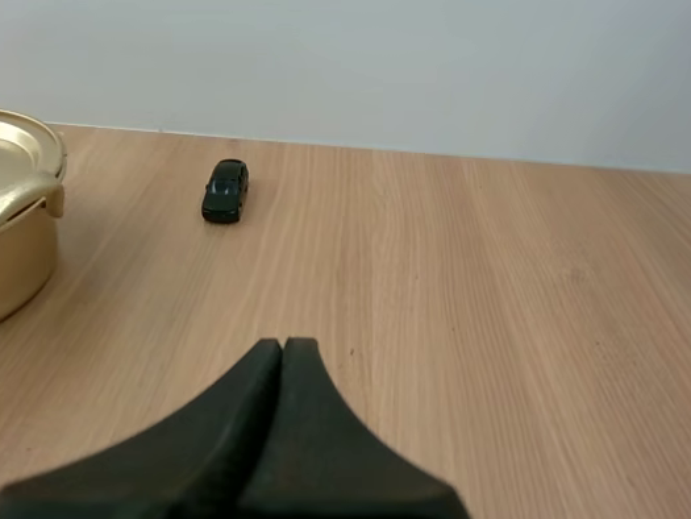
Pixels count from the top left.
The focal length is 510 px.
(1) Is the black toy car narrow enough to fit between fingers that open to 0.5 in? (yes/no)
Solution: No.
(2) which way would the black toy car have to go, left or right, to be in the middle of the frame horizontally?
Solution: Right.
